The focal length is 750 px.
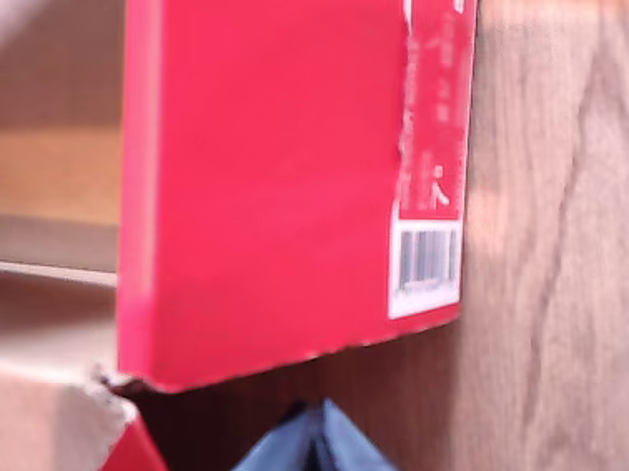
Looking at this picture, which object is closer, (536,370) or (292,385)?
(536,370)

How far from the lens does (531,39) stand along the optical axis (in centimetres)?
18.4

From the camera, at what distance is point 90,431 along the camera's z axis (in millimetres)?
99

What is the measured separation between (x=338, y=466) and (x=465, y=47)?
0.11m

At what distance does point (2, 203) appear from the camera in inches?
10.99

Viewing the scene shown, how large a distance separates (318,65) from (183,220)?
1.52 inches

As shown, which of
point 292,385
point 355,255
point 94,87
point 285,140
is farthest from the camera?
point 94,87

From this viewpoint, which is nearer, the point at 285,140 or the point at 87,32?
the point at 285,140

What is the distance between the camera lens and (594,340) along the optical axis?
17.6cm

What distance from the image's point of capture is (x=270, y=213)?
11.0 cm

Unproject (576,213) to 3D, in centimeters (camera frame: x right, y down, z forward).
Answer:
(6.1, -0.5, 17.8)

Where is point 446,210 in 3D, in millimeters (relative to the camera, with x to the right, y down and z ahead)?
(30, -6, 172)

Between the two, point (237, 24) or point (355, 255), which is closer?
point (237, 24)

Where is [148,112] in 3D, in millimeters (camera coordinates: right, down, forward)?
(-20, -15, 91)

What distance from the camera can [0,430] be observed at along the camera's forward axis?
113 mm

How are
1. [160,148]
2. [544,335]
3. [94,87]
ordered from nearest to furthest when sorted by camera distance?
1. [160,148]
2. [544,335]
3. [94,87]

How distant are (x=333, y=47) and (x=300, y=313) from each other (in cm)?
4.3

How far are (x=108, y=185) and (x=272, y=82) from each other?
0.15m

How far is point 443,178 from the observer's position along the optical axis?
16.8cm

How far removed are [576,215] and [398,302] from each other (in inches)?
2.18

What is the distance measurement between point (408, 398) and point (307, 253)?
3.76 inches

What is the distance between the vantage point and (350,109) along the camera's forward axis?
0.13 metres

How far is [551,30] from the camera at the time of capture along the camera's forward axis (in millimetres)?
181
